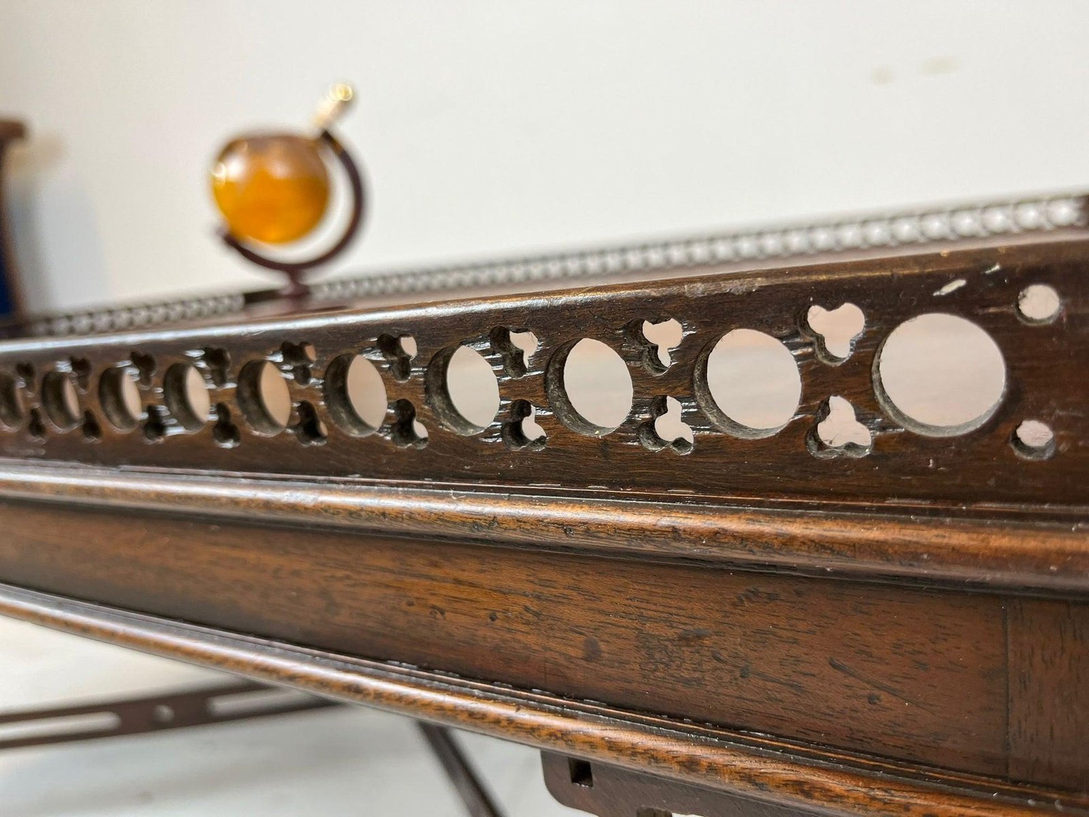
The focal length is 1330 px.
- object width the amber glass globe ball: 80 mm
